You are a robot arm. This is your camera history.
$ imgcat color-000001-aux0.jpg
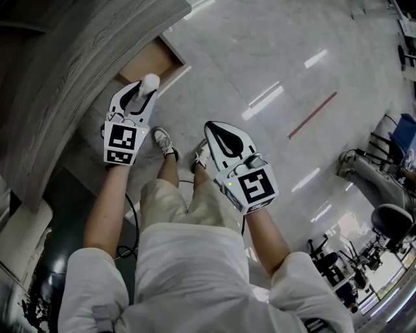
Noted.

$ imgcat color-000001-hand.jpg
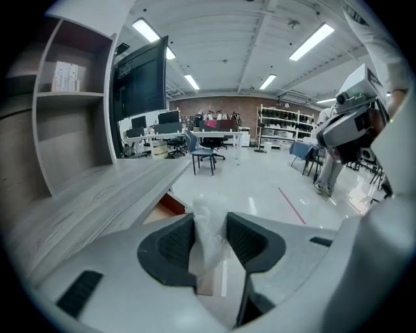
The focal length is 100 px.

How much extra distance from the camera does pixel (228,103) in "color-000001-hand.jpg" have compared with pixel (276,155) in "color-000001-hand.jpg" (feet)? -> ~3.4 ft
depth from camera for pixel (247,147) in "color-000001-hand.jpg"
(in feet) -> ~14.9 ft
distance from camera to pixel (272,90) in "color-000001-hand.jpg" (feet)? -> ~11.0 ft
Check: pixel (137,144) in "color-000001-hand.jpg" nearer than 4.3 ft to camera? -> no
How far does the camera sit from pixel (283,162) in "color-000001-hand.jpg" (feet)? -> ~7.9 ft
